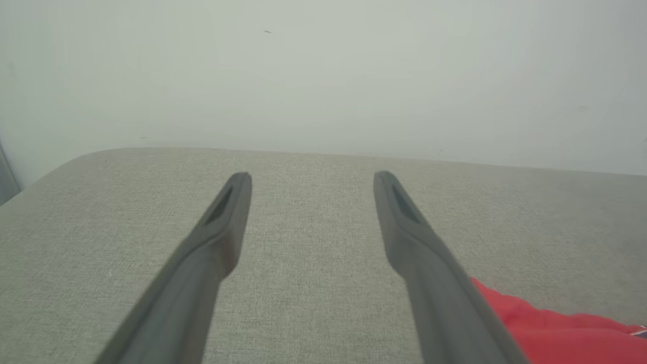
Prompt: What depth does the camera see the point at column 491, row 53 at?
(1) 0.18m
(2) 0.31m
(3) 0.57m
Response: 3

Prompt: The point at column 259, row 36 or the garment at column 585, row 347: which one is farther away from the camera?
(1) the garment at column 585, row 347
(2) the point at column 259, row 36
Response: 2

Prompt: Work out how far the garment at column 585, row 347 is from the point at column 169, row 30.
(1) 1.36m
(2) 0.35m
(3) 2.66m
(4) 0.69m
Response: 4

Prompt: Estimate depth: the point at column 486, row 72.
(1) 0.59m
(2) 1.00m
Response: 1

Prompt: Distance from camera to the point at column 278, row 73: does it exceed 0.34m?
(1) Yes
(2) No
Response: 1

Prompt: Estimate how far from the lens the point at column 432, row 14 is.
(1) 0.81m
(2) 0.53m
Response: 2

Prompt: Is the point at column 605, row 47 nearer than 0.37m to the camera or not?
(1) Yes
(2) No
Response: 2

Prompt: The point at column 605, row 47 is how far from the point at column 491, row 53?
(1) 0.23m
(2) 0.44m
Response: 1

